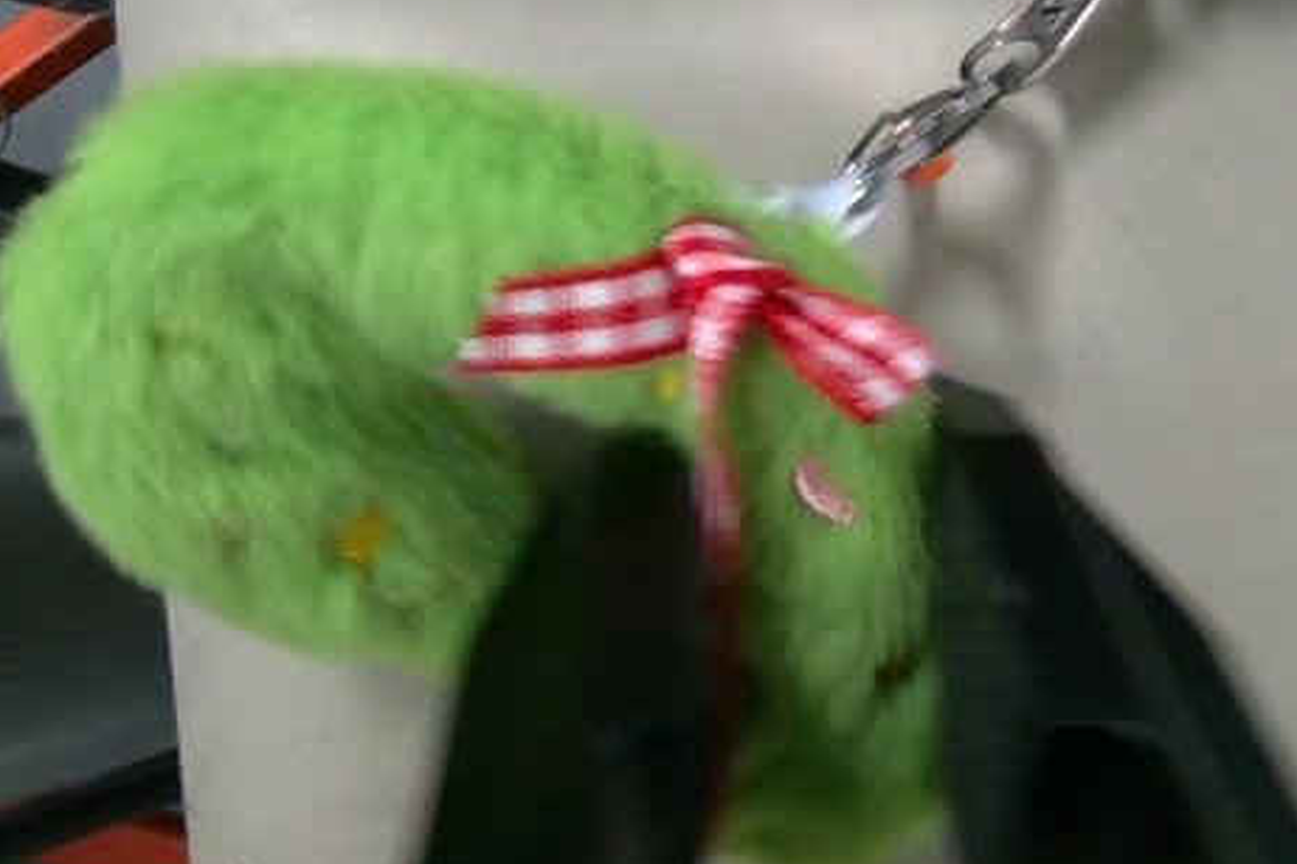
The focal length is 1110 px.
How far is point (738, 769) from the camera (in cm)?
8.5
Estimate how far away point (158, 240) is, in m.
0.086
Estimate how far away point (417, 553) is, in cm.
9.0
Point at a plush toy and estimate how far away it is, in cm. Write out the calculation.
Pixel: (285, 302)
Endpoints: (406, 662), (648, 135)
Size in the image = √((648 - 406)² + (662 - 135)²) = 580 px
Actual size ≈ 4.7 cm
Distance = focal length × actual size / size in the image = 1110 × 4.7 / 580 = 9.0 cm
